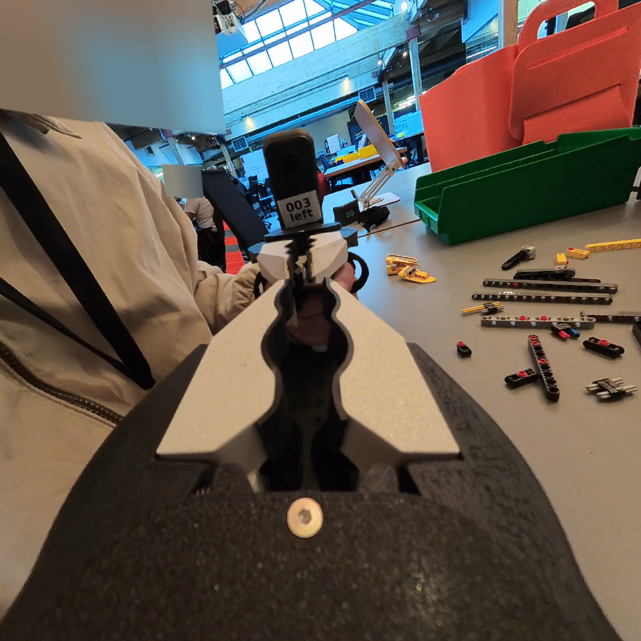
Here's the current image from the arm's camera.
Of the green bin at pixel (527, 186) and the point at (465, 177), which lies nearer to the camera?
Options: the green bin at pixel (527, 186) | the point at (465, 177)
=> the green bin at pixel (527, 186)
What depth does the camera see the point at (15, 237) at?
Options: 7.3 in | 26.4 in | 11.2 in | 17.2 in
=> 7.3 in
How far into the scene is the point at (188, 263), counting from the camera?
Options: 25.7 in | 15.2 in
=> 15.2 in
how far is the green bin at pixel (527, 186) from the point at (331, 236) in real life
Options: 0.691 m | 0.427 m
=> 0.427 m
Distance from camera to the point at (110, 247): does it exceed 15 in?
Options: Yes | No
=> No
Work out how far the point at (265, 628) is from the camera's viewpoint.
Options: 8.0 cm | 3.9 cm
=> 3.9 cm
